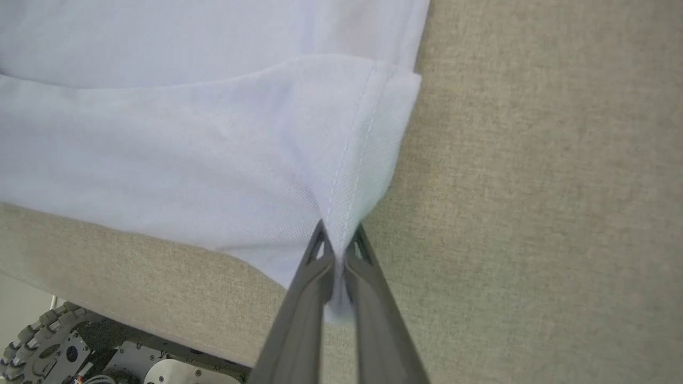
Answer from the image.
please estimate depth for the spot at (460, 141)
Roughly 12.8 centimeters.

The spot at (426, 345) is how far from the camera?
Roughly 13.0 centimeters.

Give me the range from the camera to the spot at (257, 299).
Roughly 14.9 centimeters.

